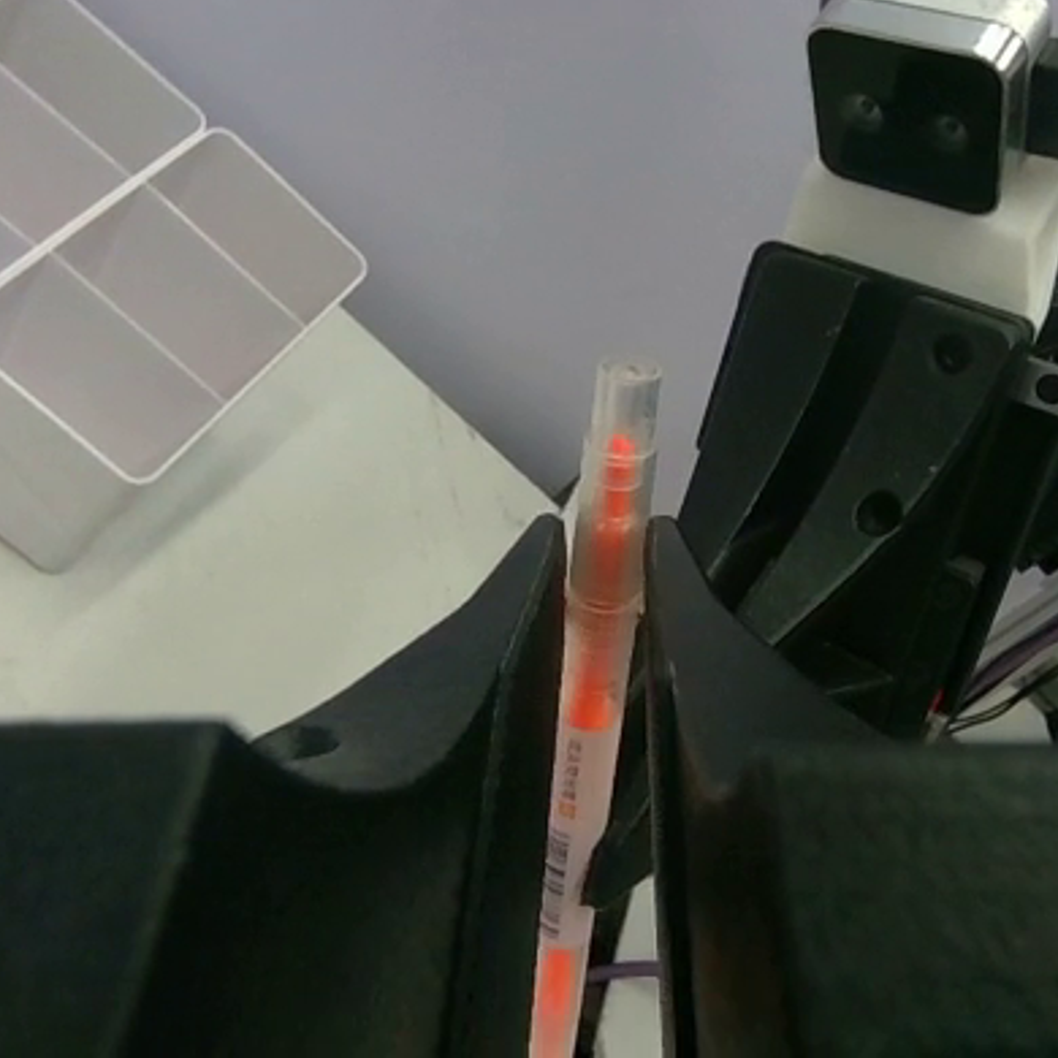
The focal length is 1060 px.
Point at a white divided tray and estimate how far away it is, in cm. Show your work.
Pixel: (25, 492)
Opposite edges: (39, 264), (205, 433)
Span in the image = √((205 - 39)² + (433 - 264)²) = 237 px
Actual span ≈ 9.3 cm
Distance from the camera = focal length · actual span / span in the image = 1060 · 9.3 / 237 = 41.6 cm
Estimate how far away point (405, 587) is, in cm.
58.9
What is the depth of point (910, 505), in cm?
19.2
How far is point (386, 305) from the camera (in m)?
0.772
